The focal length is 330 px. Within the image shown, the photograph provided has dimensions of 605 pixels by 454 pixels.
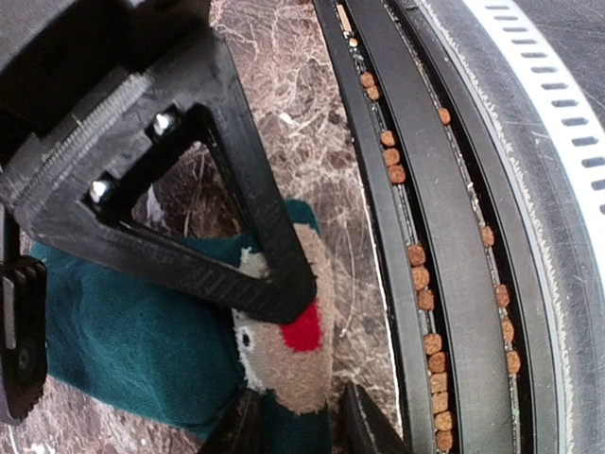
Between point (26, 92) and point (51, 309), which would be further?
point (51, 309)

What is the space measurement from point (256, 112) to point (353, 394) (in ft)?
0.41

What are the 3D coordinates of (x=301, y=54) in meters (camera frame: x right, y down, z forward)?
(0.003, -0.091, 0.154)

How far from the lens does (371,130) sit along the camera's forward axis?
0.428 ft

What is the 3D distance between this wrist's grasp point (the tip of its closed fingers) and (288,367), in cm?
1.1

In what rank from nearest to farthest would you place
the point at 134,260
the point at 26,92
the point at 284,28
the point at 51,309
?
1. the point at 26,92
2. the point at 134,260
3. the point at 51,309
4. the point at 284,28

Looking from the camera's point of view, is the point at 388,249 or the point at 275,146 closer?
the point at 388,249

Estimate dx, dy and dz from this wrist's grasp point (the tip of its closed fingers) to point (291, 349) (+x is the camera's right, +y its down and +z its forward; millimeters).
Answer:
(-3, -14, 7)

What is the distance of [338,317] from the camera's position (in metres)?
0.11

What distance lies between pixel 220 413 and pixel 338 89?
0.478 feet

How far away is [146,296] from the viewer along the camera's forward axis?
0.12 metres

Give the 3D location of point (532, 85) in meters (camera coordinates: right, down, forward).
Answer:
(0.115, -0.069, 0.117)

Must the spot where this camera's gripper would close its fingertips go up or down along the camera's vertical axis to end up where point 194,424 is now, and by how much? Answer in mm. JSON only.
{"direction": "down", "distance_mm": 22}

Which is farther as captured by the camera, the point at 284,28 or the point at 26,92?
the point at 284,28

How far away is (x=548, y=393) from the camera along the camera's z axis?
0.08 m

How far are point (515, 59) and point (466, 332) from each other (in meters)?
0.14

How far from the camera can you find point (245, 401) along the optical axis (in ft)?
0.25

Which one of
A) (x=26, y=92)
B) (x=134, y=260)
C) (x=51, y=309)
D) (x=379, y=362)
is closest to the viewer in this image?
(x=26, y=92)

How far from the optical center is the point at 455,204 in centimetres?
11.3

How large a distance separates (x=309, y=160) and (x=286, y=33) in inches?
3.51

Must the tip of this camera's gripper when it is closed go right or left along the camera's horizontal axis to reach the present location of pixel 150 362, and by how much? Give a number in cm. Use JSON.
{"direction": "left", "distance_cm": 5.6}

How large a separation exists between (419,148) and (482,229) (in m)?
0.04

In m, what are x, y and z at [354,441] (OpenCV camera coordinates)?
(0.016, 0.057, 0.073)

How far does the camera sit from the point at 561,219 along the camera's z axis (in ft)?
0.32

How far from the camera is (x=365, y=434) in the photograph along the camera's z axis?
0.06 metres

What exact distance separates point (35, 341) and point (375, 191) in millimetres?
137

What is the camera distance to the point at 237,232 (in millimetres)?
129
